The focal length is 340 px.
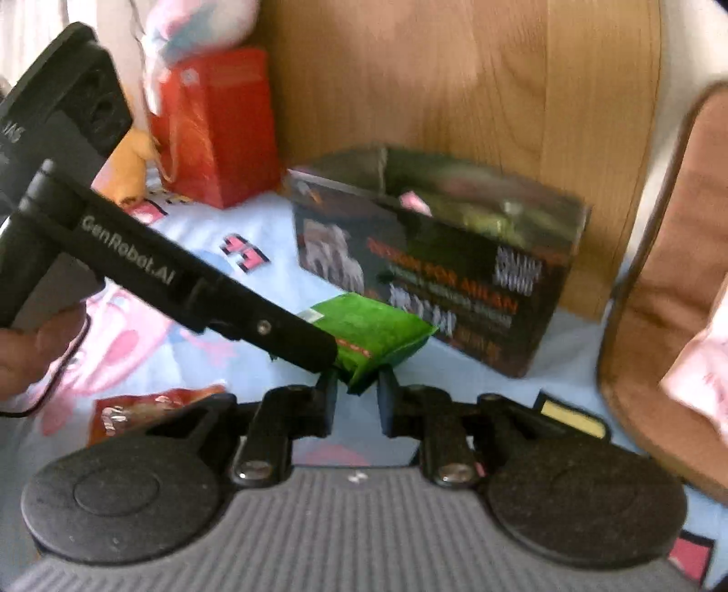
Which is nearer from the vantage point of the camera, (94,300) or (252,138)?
(94,300)

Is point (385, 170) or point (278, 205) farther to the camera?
point (278, 205)

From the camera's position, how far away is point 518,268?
148mm

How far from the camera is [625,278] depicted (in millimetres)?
215

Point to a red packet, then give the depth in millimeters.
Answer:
(123,410), 152 millimeters

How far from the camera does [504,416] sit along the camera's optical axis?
7.6 centimetres

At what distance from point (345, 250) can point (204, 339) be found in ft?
0.37

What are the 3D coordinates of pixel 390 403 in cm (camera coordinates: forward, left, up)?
(9.7, -1.0, -3.3)

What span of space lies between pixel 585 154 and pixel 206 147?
37.5 centimetres

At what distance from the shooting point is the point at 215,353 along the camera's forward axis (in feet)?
0.65

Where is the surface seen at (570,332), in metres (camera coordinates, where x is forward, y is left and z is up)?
(0.208, -0.154, -0.028)

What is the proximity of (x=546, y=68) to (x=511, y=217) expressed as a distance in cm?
12.4

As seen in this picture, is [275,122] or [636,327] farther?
[275,122]

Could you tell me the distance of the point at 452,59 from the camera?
22.2cm

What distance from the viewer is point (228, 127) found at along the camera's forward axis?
33.7cm

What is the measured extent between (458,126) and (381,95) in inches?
3.27

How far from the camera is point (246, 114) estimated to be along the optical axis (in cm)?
34.8

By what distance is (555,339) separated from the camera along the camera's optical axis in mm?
203
